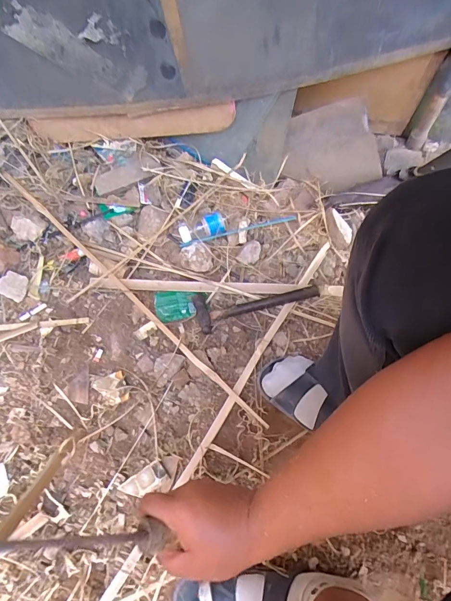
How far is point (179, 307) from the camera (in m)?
0.683
